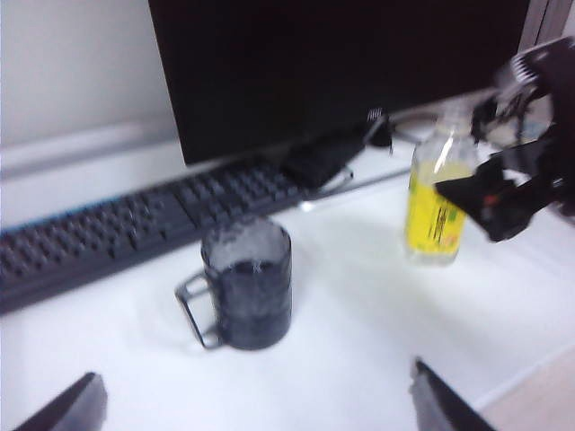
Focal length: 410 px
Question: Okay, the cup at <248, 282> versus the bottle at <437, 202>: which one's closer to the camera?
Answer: the cup

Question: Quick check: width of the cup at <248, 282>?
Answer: 8.9 cm

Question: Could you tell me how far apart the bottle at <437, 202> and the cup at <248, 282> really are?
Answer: 20.2 cm

